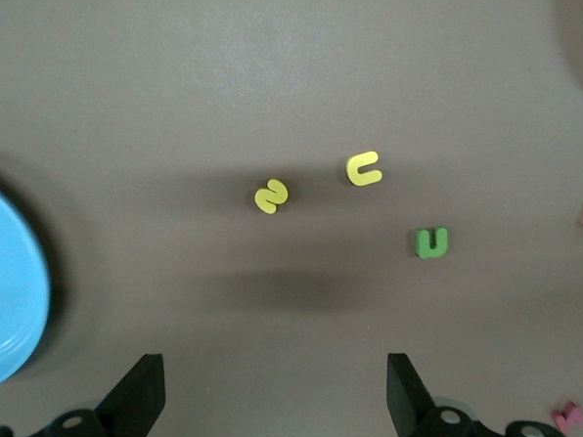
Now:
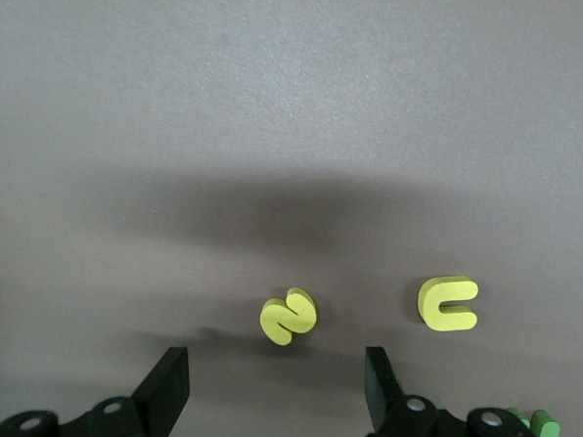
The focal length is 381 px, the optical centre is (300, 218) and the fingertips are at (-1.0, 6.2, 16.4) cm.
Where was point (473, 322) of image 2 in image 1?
[380, 175]
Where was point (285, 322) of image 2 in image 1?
[270, 199]
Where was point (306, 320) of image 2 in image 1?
[282, 195]
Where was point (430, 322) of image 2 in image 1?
[355, 181]
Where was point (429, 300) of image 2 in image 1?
[351, 167]
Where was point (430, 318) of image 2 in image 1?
[354, 178]
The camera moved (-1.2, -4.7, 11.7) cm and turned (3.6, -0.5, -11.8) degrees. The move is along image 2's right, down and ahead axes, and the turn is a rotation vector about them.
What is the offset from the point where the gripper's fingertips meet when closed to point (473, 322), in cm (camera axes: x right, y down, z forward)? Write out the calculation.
In image 1: (380, 175)
Lens distortion: small
With the camera's turn undone = (380, 175) rotated by (-3.6, 0.5, 11.8) degrees = (388, 216)
Shift in y = 216 − 322 = -106 px
Pixels from centre = 216 − 218 = -2 px
Depth = (focal length × move down − pixels from centre × move ahead) / shift = (381 × (-4.7) − (-2) × 11.7) / (-106) = (-1790.7 − (-23.4)) / (-106) = -1767.3 / (-106) = 16.7 cm
Right of the camera = (x − centre x) × depth / focal length = (473 − 300) × 16.7 / 381 = 7.6 cm
Down from the camera = (y − centre y) × depth / focal length = (322 − 218) × 16.7 / 381 = 4.6 cm
Offset = (right, down, depth) − fingertips = (7.6, 4.6, 16.7) − (-1.0, 6.2, 16.4) = (8.6, -1.6, 0.3) cm
Would the fingertips close on that exact spot? no
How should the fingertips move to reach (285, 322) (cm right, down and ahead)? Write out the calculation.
In image 1: (270, 199)
Lens distortion: small
With the camera's turn undone = (270, 199) rotated by (-3.6, 0.5, 11.8) degrees = (275, 217)
Shift in y = 217 − 322 = -105 px
Pixels from centre = 217 − 218 = -1 px
Depth = (focal length × move down − pixels from centre × move ahead) / shift = (381 × (-4.7) − (-1) × 11.7) / (-105) = (-1790.7 − (-11.7)) / (-105) = -1779 / (-105) = 16.9 cm
Right of the camera = (x − centre x) × depth / focal length = (285 − 300) × 16.9 / 381 = -0.7 cm
Down from the camera = (y − centre y) × depth / focal length = (322 − 218) × 16.9 / 381 = 4.6 cm
Offset = (right, down, depth) − fingertips = (-0.7, 4.6, 16.9) − (-1.0, 6.2, 16.4) = (0.3, -1.6, 0.5) cm
Would the fingertips close on that exact spot? maybe
